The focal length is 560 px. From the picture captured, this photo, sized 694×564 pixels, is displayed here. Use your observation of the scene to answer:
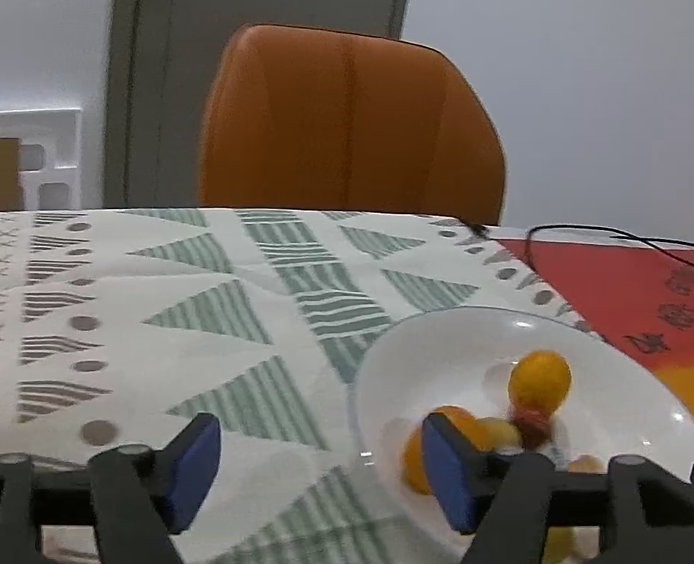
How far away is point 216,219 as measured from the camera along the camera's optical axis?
1.561 ft

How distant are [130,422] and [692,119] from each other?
0.951 metres

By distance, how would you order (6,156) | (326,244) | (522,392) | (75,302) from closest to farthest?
(522,392) < (75,302) < (326,244) < (6,156)

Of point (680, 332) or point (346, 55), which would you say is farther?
point (346, 55)

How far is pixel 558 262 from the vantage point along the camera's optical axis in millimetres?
556

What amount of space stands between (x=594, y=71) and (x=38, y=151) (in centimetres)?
146.4

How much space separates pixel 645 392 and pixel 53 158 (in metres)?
1.609

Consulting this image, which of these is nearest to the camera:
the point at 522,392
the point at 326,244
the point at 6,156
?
the point at 522,392

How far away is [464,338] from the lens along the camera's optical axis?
1.074 ft

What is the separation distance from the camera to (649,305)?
510 mm

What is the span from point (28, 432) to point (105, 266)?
0.169 metres

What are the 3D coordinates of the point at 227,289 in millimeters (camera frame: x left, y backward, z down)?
(81, -374, 5)

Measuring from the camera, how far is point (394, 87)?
2.612 feet

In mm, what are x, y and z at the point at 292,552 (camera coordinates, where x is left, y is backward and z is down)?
(22, -211, 112)

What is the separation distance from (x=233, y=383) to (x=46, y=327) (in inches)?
4.79

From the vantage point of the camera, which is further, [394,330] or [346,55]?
[346,55]

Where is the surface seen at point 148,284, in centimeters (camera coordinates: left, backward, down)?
(13.4, -36.2, 0.1)

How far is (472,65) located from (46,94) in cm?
119.3

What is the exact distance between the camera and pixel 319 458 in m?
0.261

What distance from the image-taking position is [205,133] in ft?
2.051

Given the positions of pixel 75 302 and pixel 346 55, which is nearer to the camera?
pixel 75 302

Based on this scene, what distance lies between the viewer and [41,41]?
4.246ft

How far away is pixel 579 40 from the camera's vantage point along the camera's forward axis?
3.327 ft
